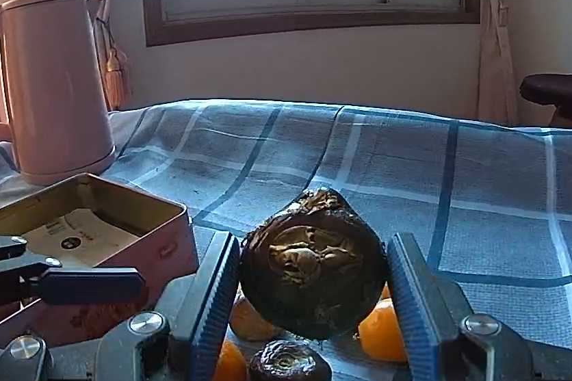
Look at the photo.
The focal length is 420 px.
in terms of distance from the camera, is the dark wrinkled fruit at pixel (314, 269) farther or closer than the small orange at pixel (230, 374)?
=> closer
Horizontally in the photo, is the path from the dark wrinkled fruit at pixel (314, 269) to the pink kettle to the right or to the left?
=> left
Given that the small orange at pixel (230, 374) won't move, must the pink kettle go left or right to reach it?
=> right
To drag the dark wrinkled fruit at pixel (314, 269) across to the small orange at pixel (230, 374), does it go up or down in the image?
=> down
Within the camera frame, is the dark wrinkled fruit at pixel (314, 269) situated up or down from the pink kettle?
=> down
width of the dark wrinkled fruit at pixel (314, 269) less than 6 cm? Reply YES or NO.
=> YES
